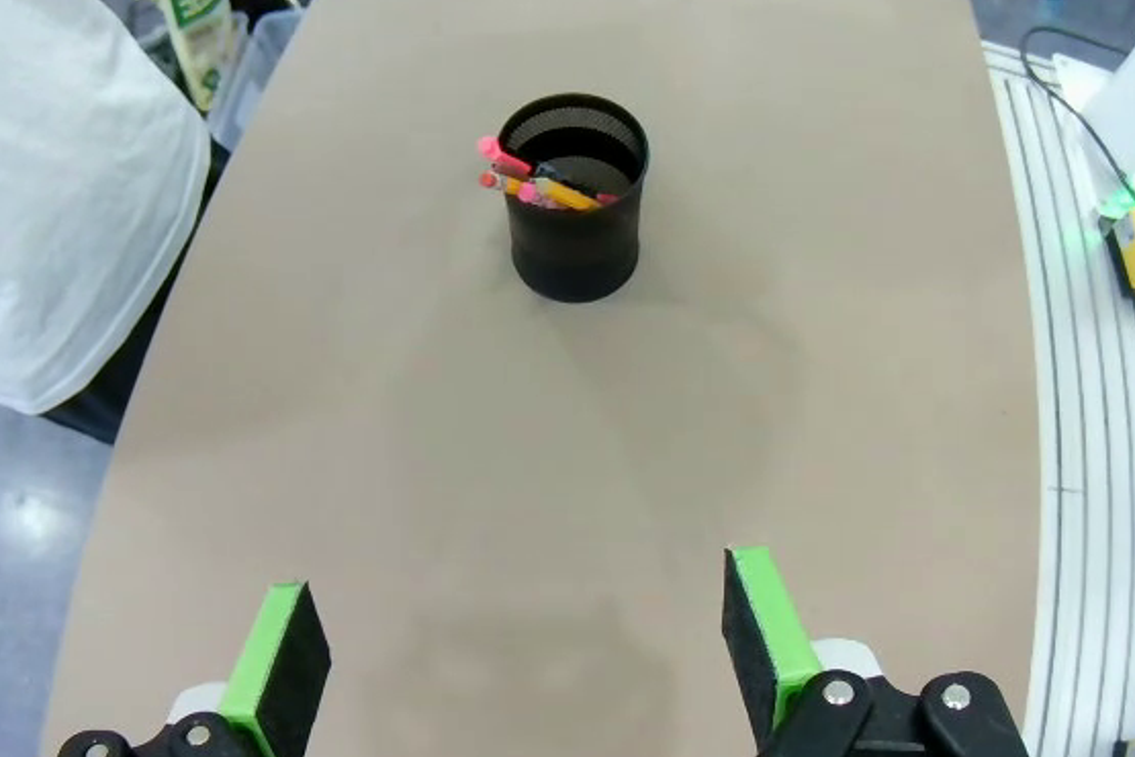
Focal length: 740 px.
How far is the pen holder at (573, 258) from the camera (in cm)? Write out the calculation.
Real size ≈ 12.5 cm
Edges: (573, 95), (573, 301)
Size in pixels = 301 - 95 = 206 px
Distance = focal length × real size / size in pixels = 740 × 12.5 / 206 = 44.9 cm
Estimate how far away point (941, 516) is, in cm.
38.6
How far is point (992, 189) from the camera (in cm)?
46.3
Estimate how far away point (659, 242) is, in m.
0.471
